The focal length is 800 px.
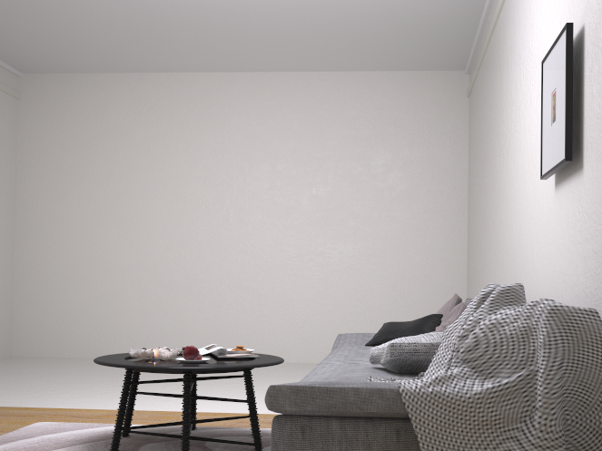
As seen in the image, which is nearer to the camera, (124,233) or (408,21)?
(408,21)

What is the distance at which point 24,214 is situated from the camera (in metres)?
9.25

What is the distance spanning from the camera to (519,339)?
250 centimetres

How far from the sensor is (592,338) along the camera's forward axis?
2427mm

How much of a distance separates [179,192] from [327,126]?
1.80 meters

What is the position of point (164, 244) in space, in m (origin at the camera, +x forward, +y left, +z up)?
(9.04, 1.52, -0.22)

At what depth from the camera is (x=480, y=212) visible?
7.30 meters

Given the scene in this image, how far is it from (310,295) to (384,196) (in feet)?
4.42

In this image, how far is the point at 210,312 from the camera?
891cm

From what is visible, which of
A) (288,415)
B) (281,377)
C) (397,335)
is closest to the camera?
(288,415)

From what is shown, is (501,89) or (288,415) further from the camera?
(501,89)

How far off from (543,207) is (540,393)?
1964 mm

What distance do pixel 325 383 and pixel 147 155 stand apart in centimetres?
697

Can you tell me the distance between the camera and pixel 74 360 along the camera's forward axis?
28.6 ft

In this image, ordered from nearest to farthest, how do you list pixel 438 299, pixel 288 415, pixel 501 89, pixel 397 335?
pixel 288 415 → pixel 397 335 → pixel 501 89 → pixel 438 299

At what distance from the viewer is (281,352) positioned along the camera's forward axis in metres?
8.79

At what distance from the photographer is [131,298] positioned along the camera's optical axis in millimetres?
9034

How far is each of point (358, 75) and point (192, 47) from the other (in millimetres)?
1864

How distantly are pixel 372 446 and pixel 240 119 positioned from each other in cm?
687

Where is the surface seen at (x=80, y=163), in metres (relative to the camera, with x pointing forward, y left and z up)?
(9.22, 2.48, 0.69)

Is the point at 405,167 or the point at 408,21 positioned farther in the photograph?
the point at 405,167

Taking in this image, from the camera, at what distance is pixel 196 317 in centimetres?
892

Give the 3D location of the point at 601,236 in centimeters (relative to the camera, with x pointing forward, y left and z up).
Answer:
(294, -111, -4)
